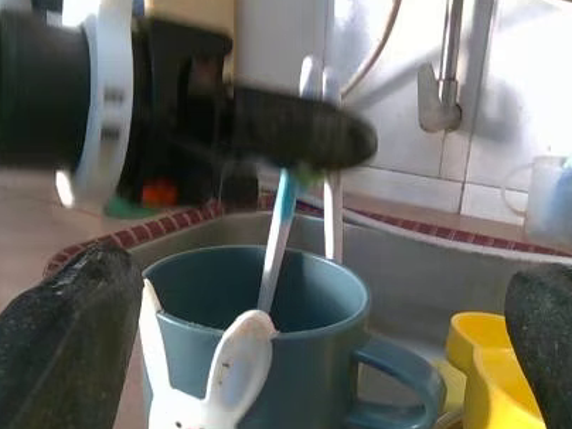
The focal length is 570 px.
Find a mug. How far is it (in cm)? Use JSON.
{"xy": [255, 409], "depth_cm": 17.5}
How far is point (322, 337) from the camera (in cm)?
17.5
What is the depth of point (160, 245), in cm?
57.4
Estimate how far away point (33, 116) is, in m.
0.156
